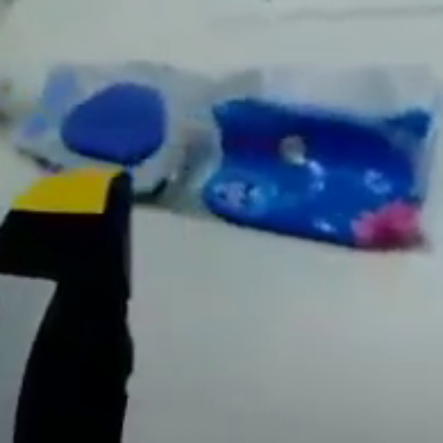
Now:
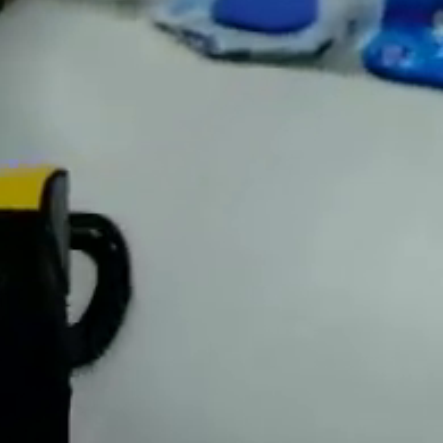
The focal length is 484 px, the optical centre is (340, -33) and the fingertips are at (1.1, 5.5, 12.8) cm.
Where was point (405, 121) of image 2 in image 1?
[252, 280]
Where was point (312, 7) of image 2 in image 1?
[160, 127]
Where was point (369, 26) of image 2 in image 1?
[208, 158]
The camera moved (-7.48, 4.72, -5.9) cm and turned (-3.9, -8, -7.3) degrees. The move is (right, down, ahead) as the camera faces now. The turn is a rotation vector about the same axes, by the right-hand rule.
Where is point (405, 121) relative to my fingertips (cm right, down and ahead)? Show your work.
Same point in image 1: (252, 280)
Lens distortion: too large to triangulate
Estimated depth ≈ 29.0 cm
Right of the camera ≈ 4.1 cm
Down from the camera ≈ 9.6 cm
From the fingertips = (right, down, depth) − fingertips = (4.1, 9.6, 29.0) − (1.1, 5.5, 12.8) = (3.0, 4.1, 16.2) cm
Between the fingers? no
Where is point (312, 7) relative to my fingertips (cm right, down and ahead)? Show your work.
Same point in image 1: (160, 127)
Lens distortion: too large to triangulate
Estimated depth ≈ 39.1 cm
Right of the camera = (x − centre x) × depth ÷ focal length = (312 − 340) × 39.1 ÷ 484 = -2.3 cm
Down from the camera = (y − centre y) × depth ÷ focal length = (7 − (-33)) × 39.1 ÷ 484 = 3.2 cm
From the fingertips = (right, down, depth) − fingertips = (-2.3, 3.2, 39.1) − (1.1, 5.5, 12.8) = (-3.4, -2.3, 26.3) cm
Between the fingers? no
